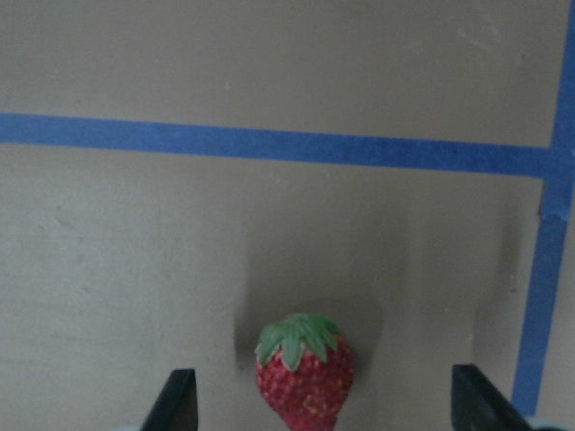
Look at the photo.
Give me the range from the camera to point (448, 177).
15.2 centimetres
Tell me the distance from the viewpoint to point (538, 49).
14.5 centimetres
Range to point (531, 131)?
14.9 centimetres
